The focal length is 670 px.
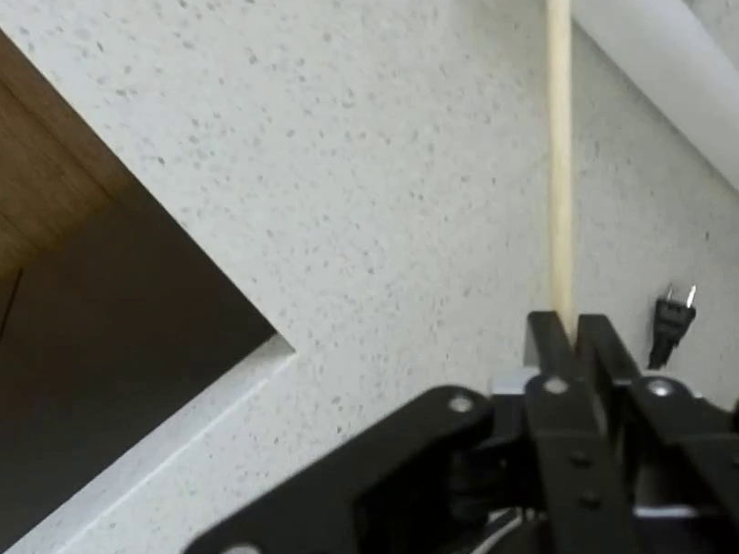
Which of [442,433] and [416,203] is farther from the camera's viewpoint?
[416,203]

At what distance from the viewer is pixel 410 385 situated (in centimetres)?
37.5

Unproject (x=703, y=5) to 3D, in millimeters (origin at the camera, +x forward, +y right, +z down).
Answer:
(372, 193, -158)

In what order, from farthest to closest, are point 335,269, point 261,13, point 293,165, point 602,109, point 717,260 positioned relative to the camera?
point 717,260 → point 602,109 → point 335,269 → point 293,165 → point 261,13

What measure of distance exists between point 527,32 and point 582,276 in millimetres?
145

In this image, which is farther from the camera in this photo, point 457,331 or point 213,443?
point 457,331

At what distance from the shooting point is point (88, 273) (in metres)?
0.820

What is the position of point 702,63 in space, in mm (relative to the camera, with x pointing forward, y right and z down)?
(341, 177, -114)

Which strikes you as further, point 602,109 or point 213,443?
point 602,109

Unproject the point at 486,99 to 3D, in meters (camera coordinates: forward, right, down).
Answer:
(0.342, 0.061, -0.092)

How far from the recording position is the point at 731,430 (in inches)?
4.30

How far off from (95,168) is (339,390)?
3.207 ft

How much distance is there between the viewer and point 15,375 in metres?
0.667

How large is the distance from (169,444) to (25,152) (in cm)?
97.2

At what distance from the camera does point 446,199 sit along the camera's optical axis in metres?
0.351

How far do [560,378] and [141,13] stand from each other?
0.233 meters

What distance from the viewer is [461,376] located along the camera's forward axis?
0.385 metres

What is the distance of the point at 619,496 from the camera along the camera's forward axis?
8.6 centimetres

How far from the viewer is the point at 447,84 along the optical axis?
332 mm

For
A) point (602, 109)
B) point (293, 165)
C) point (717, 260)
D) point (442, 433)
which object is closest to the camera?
point (442, 433)

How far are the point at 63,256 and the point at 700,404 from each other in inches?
40.20

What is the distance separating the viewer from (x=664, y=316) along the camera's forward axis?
0.403 metres

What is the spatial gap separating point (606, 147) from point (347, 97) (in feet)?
0.518
